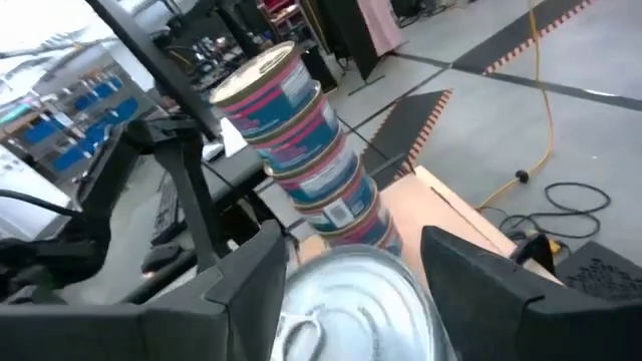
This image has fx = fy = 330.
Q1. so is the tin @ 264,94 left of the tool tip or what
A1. yep

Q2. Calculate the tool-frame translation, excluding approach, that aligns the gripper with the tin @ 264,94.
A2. 5.8 cm left and 3.1 cm up

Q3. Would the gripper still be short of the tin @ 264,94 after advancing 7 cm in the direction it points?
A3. yep

